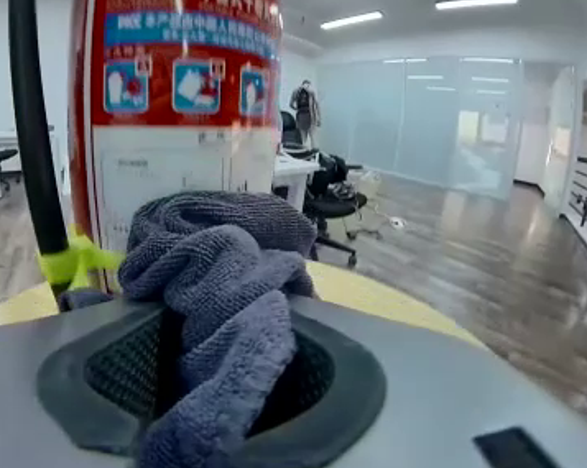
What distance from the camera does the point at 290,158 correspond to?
1058mm

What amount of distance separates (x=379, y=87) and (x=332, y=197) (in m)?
4.45

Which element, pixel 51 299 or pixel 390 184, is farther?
pixel 390 184

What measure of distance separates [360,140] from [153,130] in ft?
19.18

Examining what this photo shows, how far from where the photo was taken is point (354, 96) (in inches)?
200.88

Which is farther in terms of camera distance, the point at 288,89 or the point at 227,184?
the point at 288,89

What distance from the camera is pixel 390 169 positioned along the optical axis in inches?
203.90

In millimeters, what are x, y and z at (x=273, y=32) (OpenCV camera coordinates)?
(-4, -98, 98)

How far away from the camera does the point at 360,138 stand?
17.536 feet

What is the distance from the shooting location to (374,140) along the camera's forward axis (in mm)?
5178

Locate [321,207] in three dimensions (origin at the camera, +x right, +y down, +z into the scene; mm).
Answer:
(164, -149, 1487)

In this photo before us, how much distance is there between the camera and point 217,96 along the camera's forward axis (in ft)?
0.28

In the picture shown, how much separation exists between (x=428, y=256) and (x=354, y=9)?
199.07 inches

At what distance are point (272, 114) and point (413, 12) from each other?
5980mm

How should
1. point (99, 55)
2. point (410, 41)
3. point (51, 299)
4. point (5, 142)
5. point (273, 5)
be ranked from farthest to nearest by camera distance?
point (410, 41) > point (5, 142) > point (51, 299) > point (273, 5) > point (99, 55)

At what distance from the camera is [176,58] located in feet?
0.23

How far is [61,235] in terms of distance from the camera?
79mm

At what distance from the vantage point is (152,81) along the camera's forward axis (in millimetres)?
70

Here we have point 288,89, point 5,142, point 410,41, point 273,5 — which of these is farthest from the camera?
point 288,89

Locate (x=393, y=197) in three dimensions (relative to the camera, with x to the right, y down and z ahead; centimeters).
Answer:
(144.4, -46.6, 363.3)

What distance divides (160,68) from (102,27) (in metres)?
0.03

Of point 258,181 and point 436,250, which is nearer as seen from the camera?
point 258,181

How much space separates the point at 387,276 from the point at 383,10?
211.80 inches
